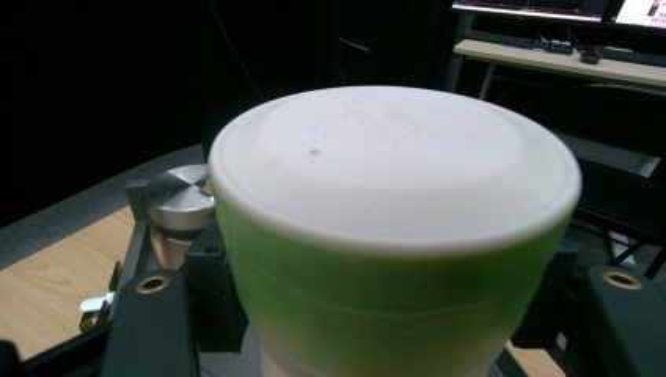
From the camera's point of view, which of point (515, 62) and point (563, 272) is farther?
point (515, 62)

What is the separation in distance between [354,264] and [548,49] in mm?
2011

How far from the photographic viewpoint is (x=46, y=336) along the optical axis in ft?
1.063

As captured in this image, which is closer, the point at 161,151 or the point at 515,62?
the point at 161,151

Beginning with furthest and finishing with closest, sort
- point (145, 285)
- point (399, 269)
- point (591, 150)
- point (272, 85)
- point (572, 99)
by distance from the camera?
point (591, 150), point (272, 85), point (572, 99), point (145, 285), point (399, 269)

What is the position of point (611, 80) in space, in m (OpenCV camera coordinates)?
(1.160, -0.446, 1.408)

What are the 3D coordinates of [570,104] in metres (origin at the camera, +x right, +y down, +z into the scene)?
(0.777, -0.273, 1.104)

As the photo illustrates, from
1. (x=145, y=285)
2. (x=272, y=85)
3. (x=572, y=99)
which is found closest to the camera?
(x=145, y=285)

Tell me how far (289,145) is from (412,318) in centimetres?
3.7

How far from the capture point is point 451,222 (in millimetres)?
49

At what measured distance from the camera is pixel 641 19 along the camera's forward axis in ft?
5.294

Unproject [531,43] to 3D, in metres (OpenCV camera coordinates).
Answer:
(0.992, -0.722, 1.688)

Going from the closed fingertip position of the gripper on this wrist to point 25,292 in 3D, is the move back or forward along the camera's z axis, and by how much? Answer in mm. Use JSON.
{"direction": "forward", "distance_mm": 252}

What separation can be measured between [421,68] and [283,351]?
243.4 cm

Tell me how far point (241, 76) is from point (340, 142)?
1319 millimetres

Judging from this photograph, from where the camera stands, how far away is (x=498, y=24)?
75.59 inches

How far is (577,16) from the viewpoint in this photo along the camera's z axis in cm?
169.8

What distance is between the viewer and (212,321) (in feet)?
0.245

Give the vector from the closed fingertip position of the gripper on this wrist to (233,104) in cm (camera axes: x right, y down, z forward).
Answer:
(-38.3, -32.2, 117.4)

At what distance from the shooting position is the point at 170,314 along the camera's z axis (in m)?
0.059

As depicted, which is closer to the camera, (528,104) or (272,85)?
(272,85)

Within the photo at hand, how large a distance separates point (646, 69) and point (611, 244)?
33.48 inches

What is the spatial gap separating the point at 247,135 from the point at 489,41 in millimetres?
2052

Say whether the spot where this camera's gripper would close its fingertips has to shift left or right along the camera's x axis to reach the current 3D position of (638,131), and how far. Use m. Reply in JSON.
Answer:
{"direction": "right", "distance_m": 0.893}

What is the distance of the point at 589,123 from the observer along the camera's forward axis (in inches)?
42.79

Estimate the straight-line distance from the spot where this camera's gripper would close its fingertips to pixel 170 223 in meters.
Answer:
0.124

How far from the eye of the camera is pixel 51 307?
351mm
